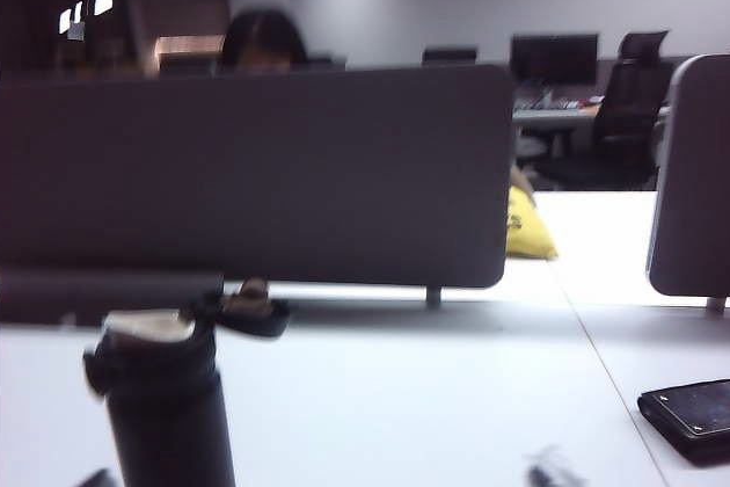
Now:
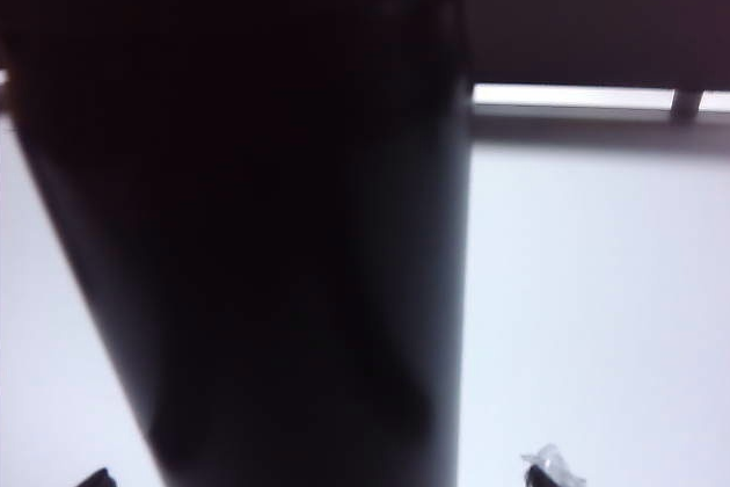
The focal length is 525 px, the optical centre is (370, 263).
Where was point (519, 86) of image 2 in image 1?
[333, 280]
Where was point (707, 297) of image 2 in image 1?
[408, 417]
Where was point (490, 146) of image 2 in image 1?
[314, 322]
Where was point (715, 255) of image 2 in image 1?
[420, 392]
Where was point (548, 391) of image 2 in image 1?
[315, 475]
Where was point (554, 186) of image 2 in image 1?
[347, 350]
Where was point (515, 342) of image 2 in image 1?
[303, 451]
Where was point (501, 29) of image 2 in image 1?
[317, 248]
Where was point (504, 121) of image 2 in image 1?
[327, 301]
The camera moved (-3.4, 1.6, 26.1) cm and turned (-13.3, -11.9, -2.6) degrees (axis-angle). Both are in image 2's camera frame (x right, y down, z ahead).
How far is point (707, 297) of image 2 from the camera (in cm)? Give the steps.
In image 1: (408, 417)
Lens distortion: small
Without the rotation = (408, 417) rotated by (13.3, 11.9, 2.6) degrees = (513, 298)
Disparity in x = 513 - 707 = -194 px
Pixels from centre = 513 - 370 = 143 px
Depth = (focal length * move right - pixels from centre * move ahead) / disparity = (525 * (-3.4) - 143 * 26.1) / (-194) = (-1785 - 3732.3) / (-194) = -5517.3 / (-194) = 28.4 cm
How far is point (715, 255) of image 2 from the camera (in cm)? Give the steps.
In image 1: (420, 392)
Lens distortion: small
Without the rotation = (420, 392) rotated by (13.3, 11.9, 2.6) degrees = (528, 275)
Disparity in x = 528 - 715 = -187 px
Pixels from centre = 528 - 370 = 158 px
Depth = (focal length * move right - pixels from centre * move ahead) / disparity = (525 * (-3.4) - 158 * 26.1) / (-187) = (-1785 - 4123.8) / (-187) = -5908.8 / (-187) = 31.6 cm
